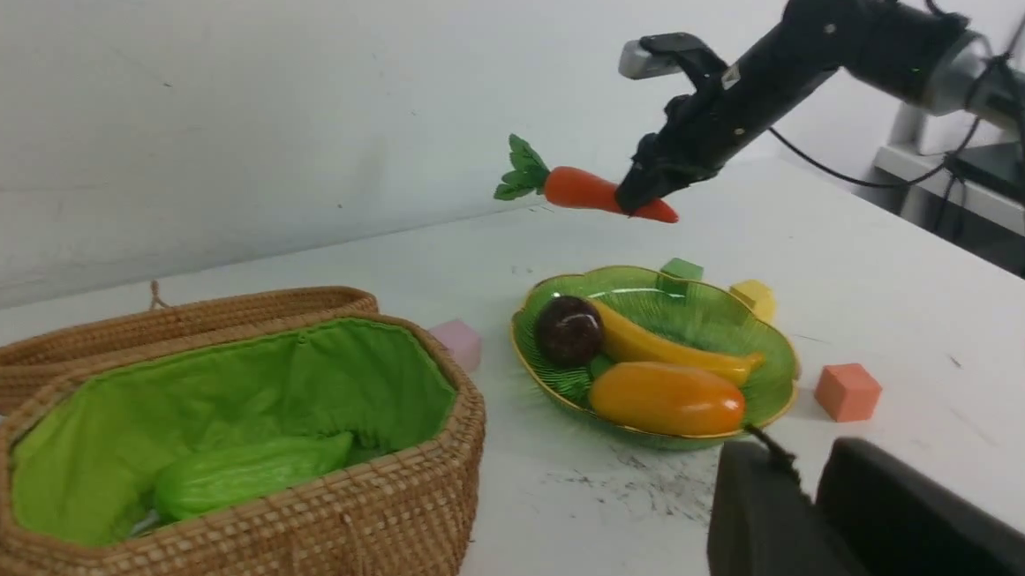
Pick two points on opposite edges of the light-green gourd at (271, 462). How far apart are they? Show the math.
Real span: about 12.9 cm
Edge pixels: (155, 497), (352, 438)
Span in pixels = sqrt((352 - 155)^2 + (497 - 438)^2) = 206 px
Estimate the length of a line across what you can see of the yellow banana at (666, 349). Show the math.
Real span: about 12.5 cm
Edge pixels: (603, 329), (748, 376)
Span in pixels = sqrt((748 - 603)^2 + (376 - 329)^2) = 152 px
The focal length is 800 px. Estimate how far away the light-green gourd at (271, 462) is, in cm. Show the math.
Distance = focal length * real span / span in pixels = 800 * 12.9 / 206 = 50.1 cm
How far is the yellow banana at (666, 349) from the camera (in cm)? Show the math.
Distance = focal length * real span / span in pixels = 800 * 12.5 / 152 = 65.8 cm
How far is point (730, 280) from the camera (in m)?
0.879
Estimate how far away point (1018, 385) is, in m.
0.745
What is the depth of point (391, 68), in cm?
81.0
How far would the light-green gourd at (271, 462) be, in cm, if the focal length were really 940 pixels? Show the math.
Distance = focal length * real span / span in pixels = 940 * 12.9 / 206 = 58.9 cm
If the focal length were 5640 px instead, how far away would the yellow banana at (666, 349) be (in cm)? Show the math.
Distance = focal length * real span / span in pixels = 5640 * 12.5 / 152 = 463.8 cm
